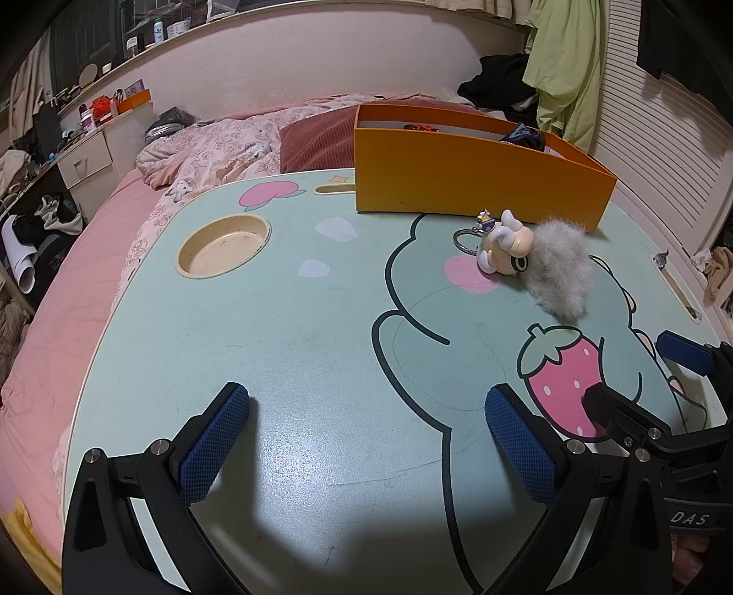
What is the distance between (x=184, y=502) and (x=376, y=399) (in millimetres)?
85

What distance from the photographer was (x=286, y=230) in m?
0.196

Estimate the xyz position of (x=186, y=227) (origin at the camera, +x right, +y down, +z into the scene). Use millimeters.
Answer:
(-162, -72, 210)

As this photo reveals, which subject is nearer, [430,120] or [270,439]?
[270,439]

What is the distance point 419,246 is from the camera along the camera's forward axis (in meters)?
0.182

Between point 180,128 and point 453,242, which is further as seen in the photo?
point 180,128

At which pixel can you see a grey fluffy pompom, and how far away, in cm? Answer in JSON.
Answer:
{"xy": [561, 270], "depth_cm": 12.6}

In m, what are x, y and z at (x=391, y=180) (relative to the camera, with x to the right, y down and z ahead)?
(0.018, -0.089, 0.185)

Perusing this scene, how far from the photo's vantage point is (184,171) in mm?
486

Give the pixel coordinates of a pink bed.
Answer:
(60,311)

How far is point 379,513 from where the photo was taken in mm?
83

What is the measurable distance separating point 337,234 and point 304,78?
1229 millimetres

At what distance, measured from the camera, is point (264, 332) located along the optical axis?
13.7 centimetres

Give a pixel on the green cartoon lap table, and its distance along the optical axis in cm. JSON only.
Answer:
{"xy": [284, 348], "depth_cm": 13.1}

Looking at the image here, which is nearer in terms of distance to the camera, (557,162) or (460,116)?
(557,162)

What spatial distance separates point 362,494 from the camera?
0.289ft

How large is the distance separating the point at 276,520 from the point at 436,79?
148.7 centimetres

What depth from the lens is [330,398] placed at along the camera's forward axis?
0.115 metres

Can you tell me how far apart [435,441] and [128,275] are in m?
0.414

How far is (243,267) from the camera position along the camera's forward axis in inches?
6.71

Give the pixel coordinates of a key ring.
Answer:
[502,247]

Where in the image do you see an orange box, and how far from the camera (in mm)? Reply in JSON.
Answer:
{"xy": [477, 183], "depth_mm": 182}
